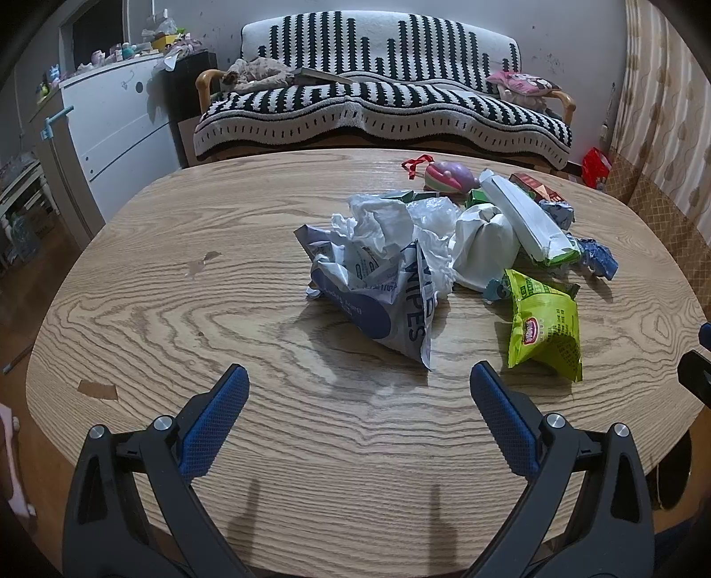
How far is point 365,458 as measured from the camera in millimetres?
139

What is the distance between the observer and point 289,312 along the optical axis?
0.689 ft

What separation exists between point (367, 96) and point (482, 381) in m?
1.02

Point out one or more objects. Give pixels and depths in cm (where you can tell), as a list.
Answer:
- purple toy [447,176]: 30.3 cm
- lime-green snack bag [545,320]: 15.0 cm
- white-and-green wrapper [529,218]: 20.0 cm
- oval wooden table [222,311]: 20.9 cm
- white cabinet [116,125]
- striped sofa [382,107]: 81.5 cm

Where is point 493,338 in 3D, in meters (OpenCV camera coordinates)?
(0.107, 0.040, 0.193)

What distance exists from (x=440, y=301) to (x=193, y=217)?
318mm

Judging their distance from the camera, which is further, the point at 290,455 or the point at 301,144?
the point at 301,144

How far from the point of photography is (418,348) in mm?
169

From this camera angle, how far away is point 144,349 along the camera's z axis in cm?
18.0

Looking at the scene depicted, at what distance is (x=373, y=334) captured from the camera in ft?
0.59

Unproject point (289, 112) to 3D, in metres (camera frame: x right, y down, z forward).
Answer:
(-0.242, -0.628, 0.813)

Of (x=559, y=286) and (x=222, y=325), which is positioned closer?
(x=222, y=325)

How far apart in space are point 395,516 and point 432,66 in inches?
65.25

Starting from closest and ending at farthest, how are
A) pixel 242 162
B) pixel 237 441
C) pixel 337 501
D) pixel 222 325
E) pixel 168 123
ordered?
pixel 337 501 → pixel 237 441 → pixel 222 325 → pixel 242 162 → pixel 168 123

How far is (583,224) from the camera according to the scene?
1.037ft

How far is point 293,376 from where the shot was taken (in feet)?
0.57

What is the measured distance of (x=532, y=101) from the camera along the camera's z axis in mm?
900

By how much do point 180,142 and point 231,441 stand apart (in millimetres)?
1803
